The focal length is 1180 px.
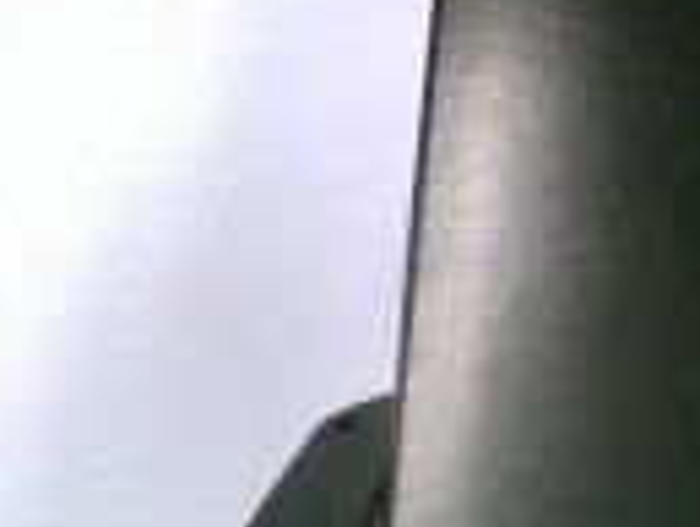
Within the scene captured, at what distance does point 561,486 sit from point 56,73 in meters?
0.313

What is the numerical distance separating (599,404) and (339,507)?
0.066ft

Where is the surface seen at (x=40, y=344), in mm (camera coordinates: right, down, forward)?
(-74, 21, 314)

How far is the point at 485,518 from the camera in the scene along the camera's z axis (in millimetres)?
80

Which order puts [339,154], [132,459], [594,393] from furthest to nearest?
[339,154] > [132,459] > [594,393]

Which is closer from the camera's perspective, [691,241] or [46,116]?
[691,241]

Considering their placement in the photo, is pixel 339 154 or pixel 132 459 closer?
pixel 132 459

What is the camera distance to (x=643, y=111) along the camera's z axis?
0.093 metres

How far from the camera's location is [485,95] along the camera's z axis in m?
0.097

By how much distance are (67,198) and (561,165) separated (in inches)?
10.37

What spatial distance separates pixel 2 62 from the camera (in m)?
0.377

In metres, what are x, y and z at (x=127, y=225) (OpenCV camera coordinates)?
(-0.055, -0.009, 0.330)

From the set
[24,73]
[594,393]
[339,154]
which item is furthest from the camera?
[24,73]

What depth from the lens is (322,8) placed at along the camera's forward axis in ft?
1.192

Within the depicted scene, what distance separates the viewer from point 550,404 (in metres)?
0.083

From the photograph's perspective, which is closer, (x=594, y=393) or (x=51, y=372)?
(x=594, y=393)

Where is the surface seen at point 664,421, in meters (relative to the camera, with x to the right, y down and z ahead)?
(0.022, 0.011, 0.080)

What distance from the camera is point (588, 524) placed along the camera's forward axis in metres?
0.078

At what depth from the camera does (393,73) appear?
13.46 inches

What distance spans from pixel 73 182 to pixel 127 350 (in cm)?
6.0

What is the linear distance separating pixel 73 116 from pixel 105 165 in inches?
0.89

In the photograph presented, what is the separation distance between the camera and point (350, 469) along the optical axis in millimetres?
92

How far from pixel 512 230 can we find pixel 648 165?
0.039 feet
